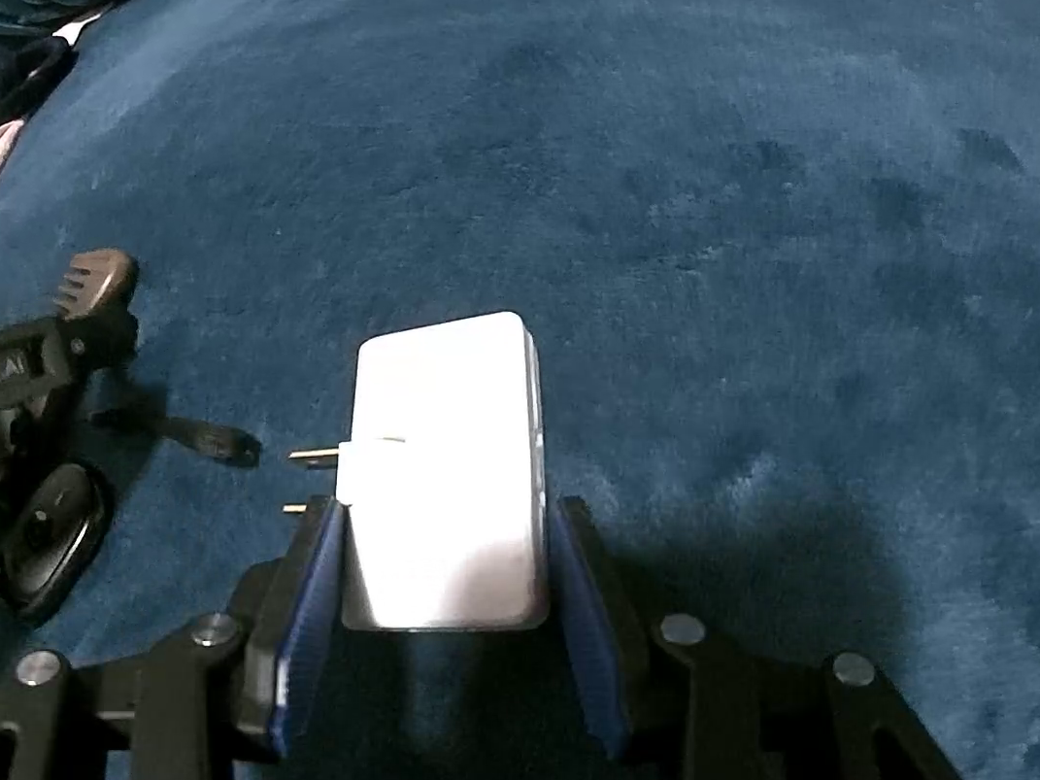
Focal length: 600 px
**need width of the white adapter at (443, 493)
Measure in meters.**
0.041

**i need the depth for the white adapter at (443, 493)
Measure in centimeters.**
11.2

